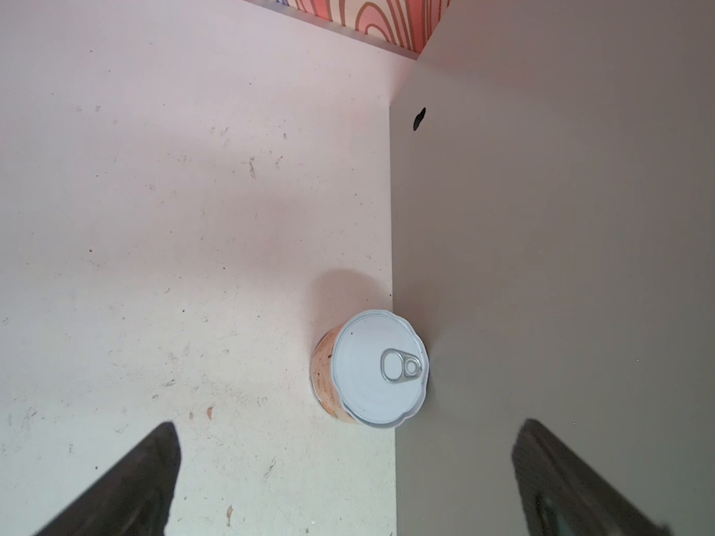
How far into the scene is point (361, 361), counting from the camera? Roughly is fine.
25 centimetres, roughly.
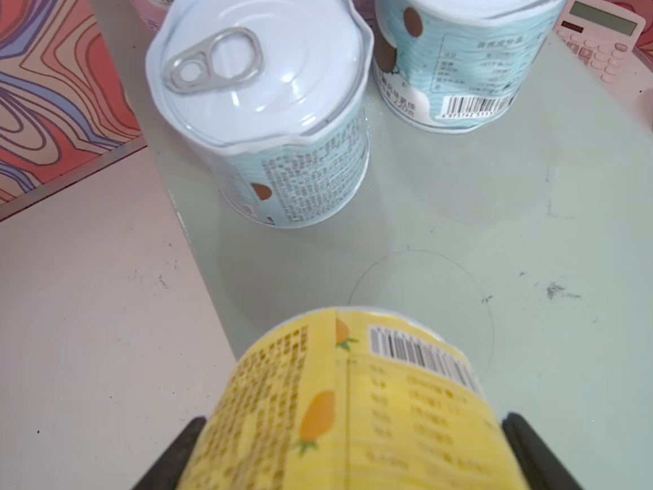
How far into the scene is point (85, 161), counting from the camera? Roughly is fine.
63 centimetres, roughly.
